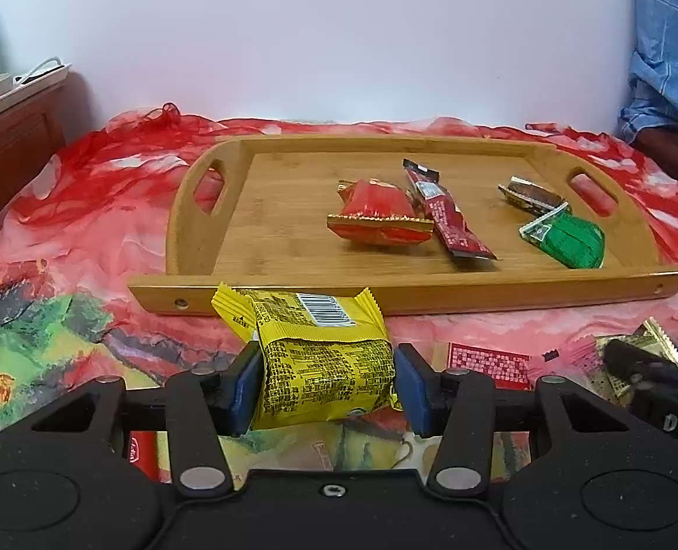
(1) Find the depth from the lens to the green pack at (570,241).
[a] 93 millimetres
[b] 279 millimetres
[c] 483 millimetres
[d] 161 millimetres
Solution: b
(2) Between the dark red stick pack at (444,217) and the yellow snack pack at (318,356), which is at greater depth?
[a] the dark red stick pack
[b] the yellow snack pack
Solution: a
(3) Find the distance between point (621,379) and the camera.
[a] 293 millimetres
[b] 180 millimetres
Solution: b
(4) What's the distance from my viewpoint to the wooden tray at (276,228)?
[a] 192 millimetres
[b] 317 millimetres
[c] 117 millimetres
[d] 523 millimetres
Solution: b
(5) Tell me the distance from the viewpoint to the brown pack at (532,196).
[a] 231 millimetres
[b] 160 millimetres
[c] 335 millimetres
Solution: c
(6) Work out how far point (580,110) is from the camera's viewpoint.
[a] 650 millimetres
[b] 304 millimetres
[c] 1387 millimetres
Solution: a
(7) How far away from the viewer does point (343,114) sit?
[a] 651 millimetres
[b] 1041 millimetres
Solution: a
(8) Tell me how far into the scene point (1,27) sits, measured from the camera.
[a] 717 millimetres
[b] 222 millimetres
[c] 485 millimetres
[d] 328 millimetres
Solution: c
